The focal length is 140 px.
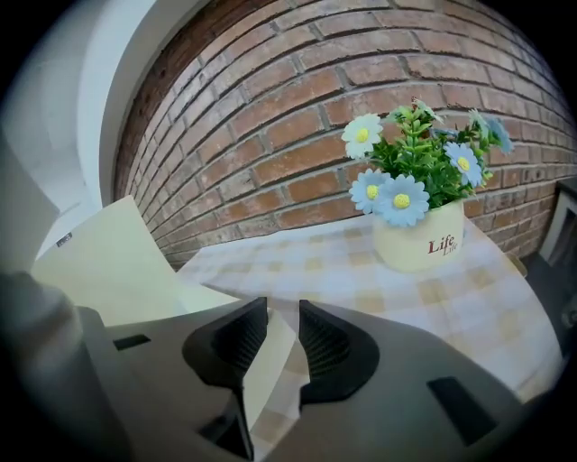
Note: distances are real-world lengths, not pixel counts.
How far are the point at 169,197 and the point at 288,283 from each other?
21.69 inches

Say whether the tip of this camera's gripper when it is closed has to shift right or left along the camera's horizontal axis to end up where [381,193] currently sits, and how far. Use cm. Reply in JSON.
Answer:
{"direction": "right", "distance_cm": 7.4}

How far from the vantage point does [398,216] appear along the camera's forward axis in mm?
81

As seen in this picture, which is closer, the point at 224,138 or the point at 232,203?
the point at 224,138

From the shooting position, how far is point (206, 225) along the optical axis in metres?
0.438

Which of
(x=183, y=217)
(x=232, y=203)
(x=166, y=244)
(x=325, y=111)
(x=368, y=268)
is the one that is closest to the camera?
(x=368, y=268)

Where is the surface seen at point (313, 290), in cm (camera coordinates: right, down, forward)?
(3.7, 8.1, 17.8)

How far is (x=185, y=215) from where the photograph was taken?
1.473 feet

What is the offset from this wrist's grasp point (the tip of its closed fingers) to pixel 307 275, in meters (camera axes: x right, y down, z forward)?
(0.040, 0.016, 0.098)

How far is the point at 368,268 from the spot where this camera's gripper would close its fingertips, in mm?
134

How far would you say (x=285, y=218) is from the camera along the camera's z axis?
0.333m

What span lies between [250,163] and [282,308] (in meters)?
0.290

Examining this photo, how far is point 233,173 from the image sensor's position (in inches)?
12.06

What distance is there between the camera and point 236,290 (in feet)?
0.778

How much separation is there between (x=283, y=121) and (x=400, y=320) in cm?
34.3

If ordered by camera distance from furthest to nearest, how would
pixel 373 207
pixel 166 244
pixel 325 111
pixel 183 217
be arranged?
pixel 166 244, pixel 183 217, pixel 325 111, pixel 373 207

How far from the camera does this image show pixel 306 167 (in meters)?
0.255

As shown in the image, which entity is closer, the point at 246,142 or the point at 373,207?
the point at 373,207

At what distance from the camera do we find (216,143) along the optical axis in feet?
0.901

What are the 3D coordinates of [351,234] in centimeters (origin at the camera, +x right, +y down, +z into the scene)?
(12.3, 0.5, 24.4)

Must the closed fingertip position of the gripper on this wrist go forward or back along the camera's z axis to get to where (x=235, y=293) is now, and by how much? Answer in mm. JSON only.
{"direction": "forward", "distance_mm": 123}

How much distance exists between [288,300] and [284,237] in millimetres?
172

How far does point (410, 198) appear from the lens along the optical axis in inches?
2.82

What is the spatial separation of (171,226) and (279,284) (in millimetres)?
625

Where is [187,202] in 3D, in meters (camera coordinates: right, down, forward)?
(-0.343, -0.101, 0.409)

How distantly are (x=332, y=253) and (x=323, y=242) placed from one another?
0.125ft

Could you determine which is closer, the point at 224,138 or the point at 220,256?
the point at 224,138
